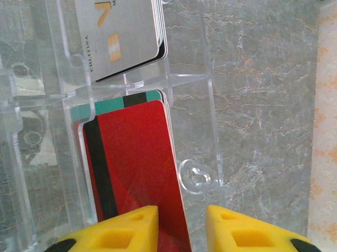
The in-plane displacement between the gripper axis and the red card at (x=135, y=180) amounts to 2.0cm left and 1.4cm up.
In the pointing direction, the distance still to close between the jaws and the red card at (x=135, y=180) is 0.6cm.
